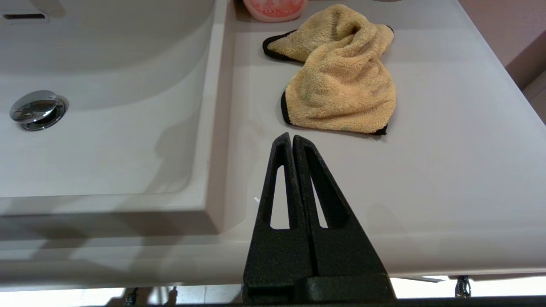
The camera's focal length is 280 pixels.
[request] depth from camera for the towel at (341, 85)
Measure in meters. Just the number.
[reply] 0.306
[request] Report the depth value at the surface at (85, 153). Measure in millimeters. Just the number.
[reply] 358
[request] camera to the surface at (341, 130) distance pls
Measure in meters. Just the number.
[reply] 0.316
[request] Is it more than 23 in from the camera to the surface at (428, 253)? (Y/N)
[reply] N
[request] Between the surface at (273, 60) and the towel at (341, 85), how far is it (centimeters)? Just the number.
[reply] 11.9
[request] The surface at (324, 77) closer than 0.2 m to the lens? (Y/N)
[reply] N
